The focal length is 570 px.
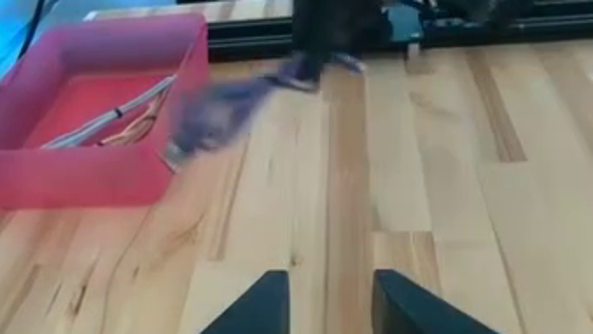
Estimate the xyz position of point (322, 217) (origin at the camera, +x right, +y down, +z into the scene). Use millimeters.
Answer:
(21, 41, 450)

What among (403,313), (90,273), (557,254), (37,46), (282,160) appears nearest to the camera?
(403,313)

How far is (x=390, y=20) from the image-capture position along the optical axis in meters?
0.66

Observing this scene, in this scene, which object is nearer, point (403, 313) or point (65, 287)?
point (403, 313)

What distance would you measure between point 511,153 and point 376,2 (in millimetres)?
211

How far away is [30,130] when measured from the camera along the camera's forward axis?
0.59 m

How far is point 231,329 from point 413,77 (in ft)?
1.83

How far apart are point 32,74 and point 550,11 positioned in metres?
0.58

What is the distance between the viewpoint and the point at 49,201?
1.596ft

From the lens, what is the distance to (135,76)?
679 mm

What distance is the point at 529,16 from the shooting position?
2.130ft

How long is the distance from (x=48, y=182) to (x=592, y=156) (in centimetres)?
45.4

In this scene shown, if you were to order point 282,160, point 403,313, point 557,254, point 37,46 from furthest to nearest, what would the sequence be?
point 37,46
point 282,160
point 557,254
point 403,313

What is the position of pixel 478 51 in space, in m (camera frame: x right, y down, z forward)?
(0.201, -0.127, 0.641)

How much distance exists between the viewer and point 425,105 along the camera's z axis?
564 millimetres

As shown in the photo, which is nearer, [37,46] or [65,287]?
[65,287]

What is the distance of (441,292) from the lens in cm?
37.8

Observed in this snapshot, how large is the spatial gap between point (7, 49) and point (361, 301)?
3131 millimetres

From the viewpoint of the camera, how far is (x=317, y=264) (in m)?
0.41

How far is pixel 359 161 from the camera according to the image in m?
0.50

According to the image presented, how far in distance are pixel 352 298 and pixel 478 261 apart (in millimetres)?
93

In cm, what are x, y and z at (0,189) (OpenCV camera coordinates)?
(-25.5, 2.0, 48.0)
